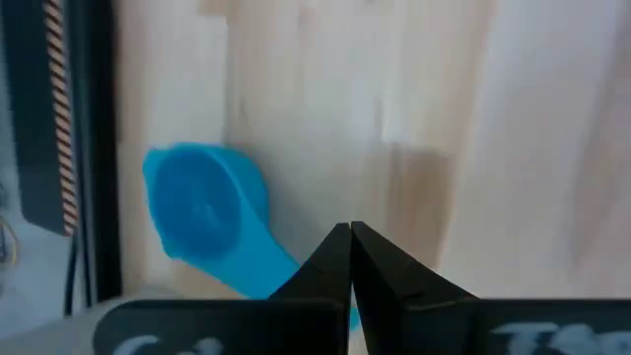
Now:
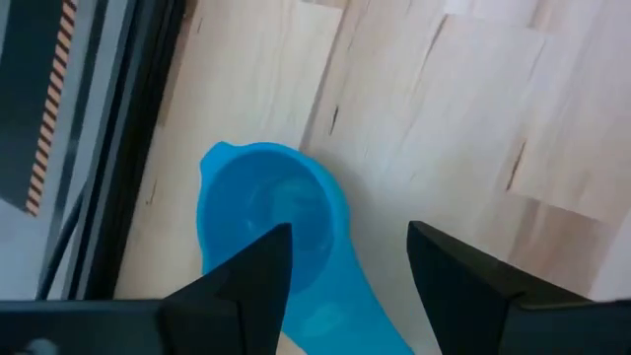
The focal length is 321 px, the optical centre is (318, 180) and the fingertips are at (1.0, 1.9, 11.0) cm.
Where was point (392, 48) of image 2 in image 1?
[271, 44]
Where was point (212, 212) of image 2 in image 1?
[161, 204]
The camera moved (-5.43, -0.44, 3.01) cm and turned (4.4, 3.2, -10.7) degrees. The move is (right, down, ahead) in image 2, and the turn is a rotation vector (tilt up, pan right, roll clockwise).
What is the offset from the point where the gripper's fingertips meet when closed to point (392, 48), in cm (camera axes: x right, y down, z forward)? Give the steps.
Same point in image 1: (271, 44)
Lens distortion: small
Corrected for the turn = (271, 44) rotated by (-4.4, -3.2, 10.7) degrees = (278, 63)
Parallax in x = 278 - 392 = -114 px
Pixels from centre = 278 - 318 = -40 px
Depth = (focal length * move right - pixels from centre * move ahead) / parallax = (321 * (-5.43) - (-40) * 3.01) / (-114) = (-1743.03 - (-120.4)) / (-114) = -1622.63 / (-114) = 14.2 cm
Right of the camera = (x - centre x) * depth / focal length = (392 - 318) * 14.2 / 321 = 3.3 cm
Down from the camera = (y - centre y) * depth / focal length = (48 - 180) * 14.2 / 321 = -5.8 cm
Offset = (right, down, depth) - fingertips = (3.3, -5.8, 14.2) - (1.0, 1.9, 11.0) = (2.3, -7.7, 3.2) cm
Between the fingers? no
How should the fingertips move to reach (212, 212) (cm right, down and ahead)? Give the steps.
Same point in image 1: (161, 204)
Lens distortion: small
Corrected for the turn = (161, 204) rotated by (-4.4, -3.2, 10.7) degrees = (133, 197)
Parallax in x = 133 - 212 = -79 px
Pixels from centre = 133 - 318 = -185 px
Depth = (focal length * move right - pixels from centre * move ahead) / parallax = (321 * (-5.43) - (-185) * 3.01) / (-79) = (-1743.03 - (-556.85)) / (-79) = -1186.18 / (-79) = 15.0 cm
Right of the camera = (x - centre x) * depth / focal length = (212 - 318) * 15.0 / 321 = -5.0 cm
Down from the camera = (y - centre y) * depth / focal length = (212 - 180) * 15.0 / 321 = 1.5 cm
Offset = (right, down, depth) - fingertips = (-5.0, 1.5, 15.0) - (1.0, 1.9, 11.0) = (-6.0, -0.4, 4.0) cm
Between the fingers? no
